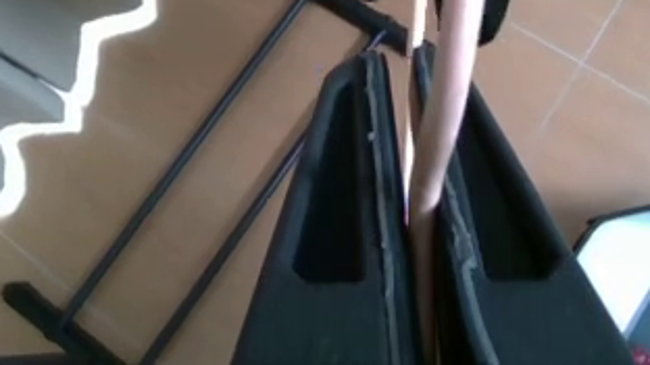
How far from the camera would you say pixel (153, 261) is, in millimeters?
1188 millimeters
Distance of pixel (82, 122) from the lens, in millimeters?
1248 millimeters
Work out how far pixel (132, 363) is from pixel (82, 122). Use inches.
17.2 inches
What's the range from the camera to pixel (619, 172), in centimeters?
110.3 centimeters
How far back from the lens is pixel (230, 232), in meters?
1.177 meters
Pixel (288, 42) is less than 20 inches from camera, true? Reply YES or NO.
NO
